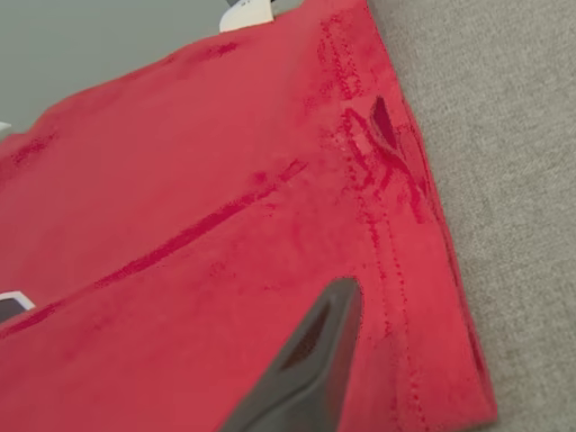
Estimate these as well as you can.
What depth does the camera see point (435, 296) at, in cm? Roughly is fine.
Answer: It's about 12 cm away.
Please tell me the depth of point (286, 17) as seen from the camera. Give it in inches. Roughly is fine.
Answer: Estimated at 11 in.
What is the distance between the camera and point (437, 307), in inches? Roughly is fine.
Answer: Depth: 5 in.
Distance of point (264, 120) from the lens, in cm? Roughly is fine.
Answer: It's 21 cm away.
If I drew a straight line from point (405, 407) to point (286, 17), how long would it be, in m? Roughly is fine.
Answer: The distance is about 0.21 m.
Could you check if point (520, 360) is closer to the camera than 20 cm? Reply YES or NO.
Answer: YES.
